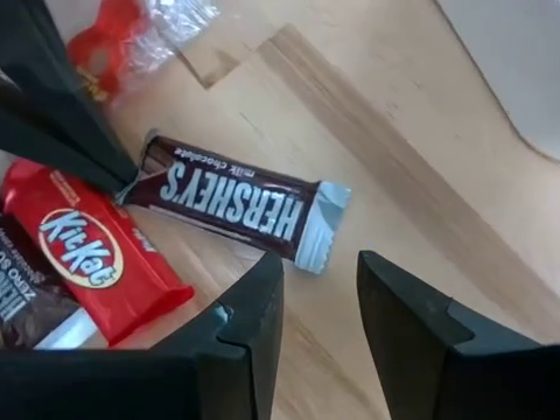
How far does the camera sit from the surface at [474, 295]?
Relative to the camera, the surface at [474, 295] sits at a depth of 0.126m.
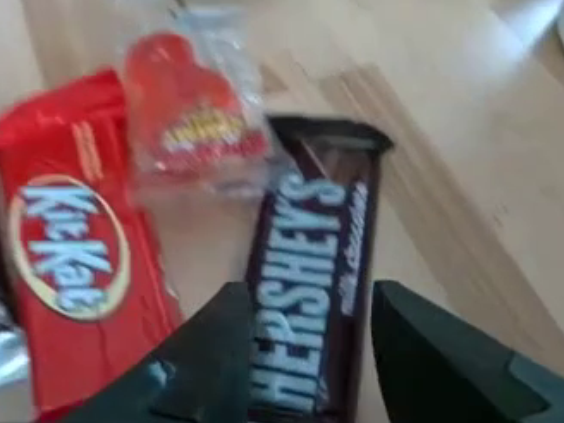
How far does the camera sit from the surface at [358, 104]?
Relative to the camera, the surface at [358, 104] sits at a depth of 0.154m.
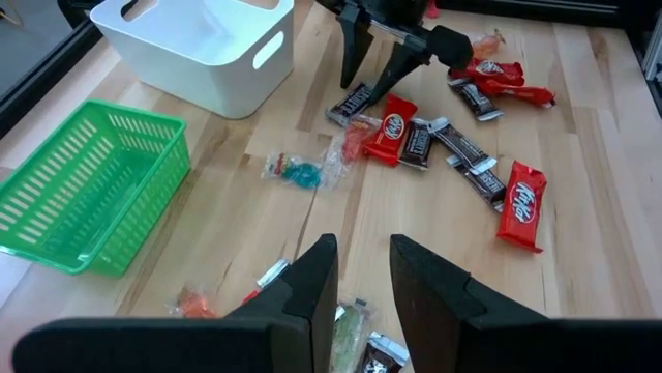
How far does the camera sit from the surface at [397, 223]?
Relative to the camera, the surface at [397, 223] sits at a depth of 0.312m.
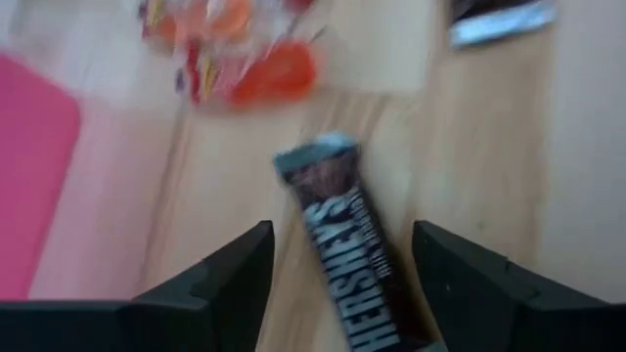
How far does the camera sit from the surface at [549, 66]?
Relative to the camera, the surface at [549, 66] sits at a depth of 0.111m.
